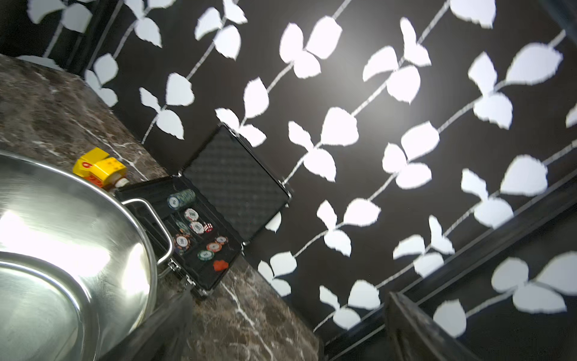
(1) Depth of the pot located at (62, 218) from the viewer? No need to be exact.
Solution: 26 centimeters from the camera.
(2) How much more distant than the surface at (108, 329) is the surface at (152, 203)? No need to be exact.
Solution: Roughly 27 centimeters farther from the camera.
(3) How far away from the viewer does the surface at (378, 40) sit? No need to be exact.
Solution: Close to 49 centimeters.
(4) Calculate the distance from the surface at (149, 206) to the pot located at (62, 218). No need to be exact.
Solution: 10 centimeters
(5) How far off is the surface at (149, 206) from whoever took this picture? No need to be exact.
Solution: Estimated at 29 centimeters.
(6) Please tell me the depth of the surface at (306, 41) as seen from the camera. No need to be exact.
Solution: 53 centimeters from the camera.
